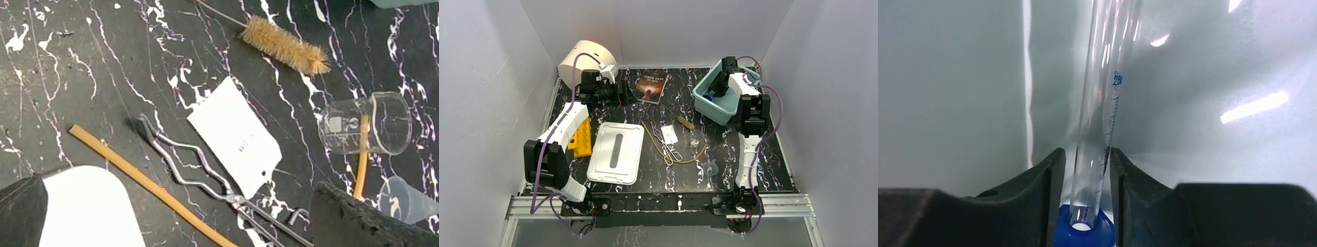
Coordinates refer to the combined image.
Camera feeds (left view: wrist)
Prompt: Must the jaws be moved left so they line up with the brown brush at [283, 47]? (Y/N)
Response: N

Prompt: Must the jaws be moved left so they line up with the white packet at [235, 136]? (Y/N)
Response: N

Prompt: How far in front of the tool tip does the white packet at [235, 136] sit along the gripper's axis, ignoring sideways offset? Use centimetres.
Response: About 16.6 centimetres.

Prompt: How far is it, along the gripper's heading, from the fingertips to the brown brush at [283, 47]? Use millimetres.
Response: Around 236 millimetres forward.

